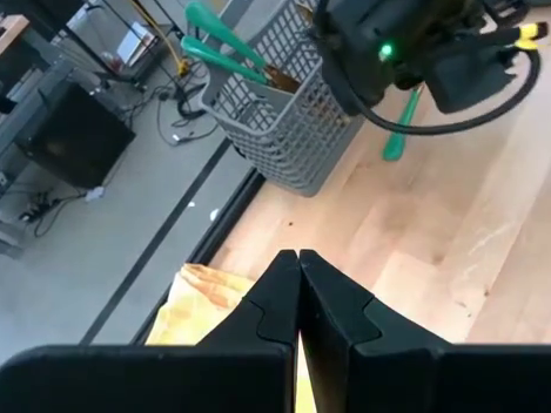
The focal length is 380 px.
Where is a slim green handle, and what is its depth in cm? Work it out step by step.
Location: (192, 45)
Edges: (181, 41), (266, 83)
Span in the image = sqrt((266 - 181)^2 + (83 - 41)^2) = 95 px
Actual span: about 10.4 cm
Distance from the camera = focal length * actual span / span in the image = 380 * 10.4 / 95 = 41.6 cm
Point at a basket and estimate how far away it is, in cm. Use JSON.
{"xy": [291, 131], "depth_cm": 40.7}
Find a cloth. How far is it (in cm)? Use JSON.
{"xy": [207, 290], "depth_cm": 44.3}
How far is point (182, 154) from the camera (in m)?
2.066
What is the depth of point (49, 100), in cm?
205.9
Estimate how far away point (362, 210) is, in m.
0.436
